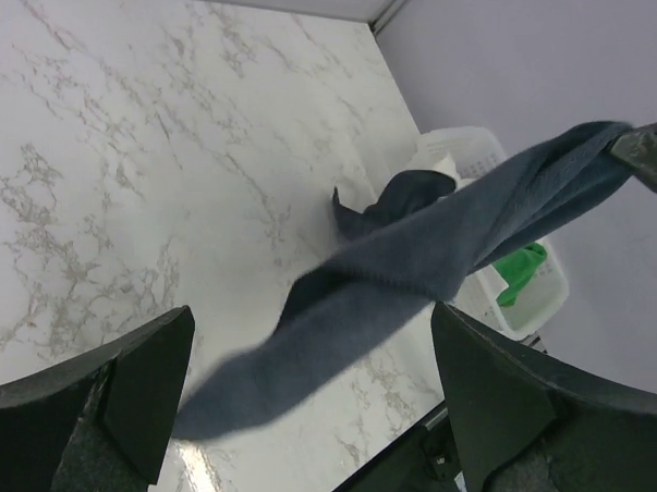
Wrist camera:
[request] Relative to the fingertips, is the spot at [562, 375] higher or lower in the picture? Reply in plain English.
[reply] The spot at [562, 375] is lower in the picture.
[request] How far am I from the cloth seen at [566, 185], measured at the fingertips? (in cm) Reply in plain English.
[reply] Right now, the cloth seen at [566, 185] is 21.6cm from the gripper tips.
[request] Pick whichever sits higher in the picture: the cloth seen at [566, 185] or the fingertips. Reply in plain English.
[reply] The cloth seen at [566, 185] is higher in the picture.
